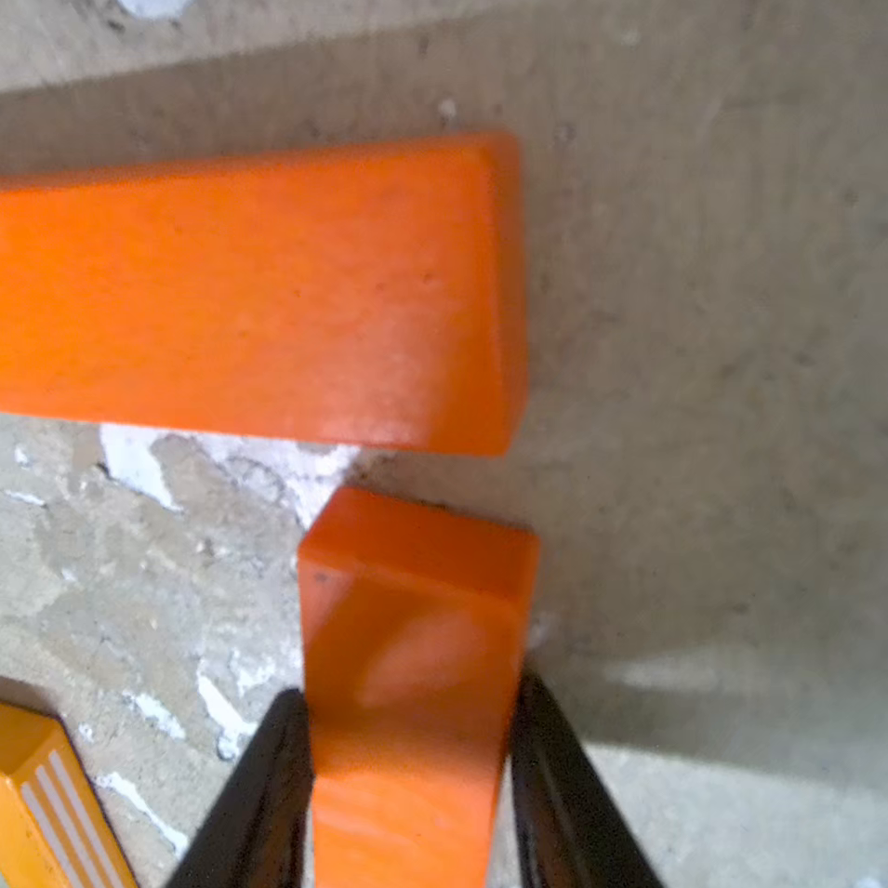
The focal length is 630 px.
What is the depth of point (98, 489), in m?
0.110
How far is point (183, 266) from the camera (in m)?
0.066
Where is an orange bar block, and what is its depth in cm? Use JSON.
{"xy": [416, 579], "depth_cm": 7.5}
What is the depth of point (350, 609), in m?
0.079
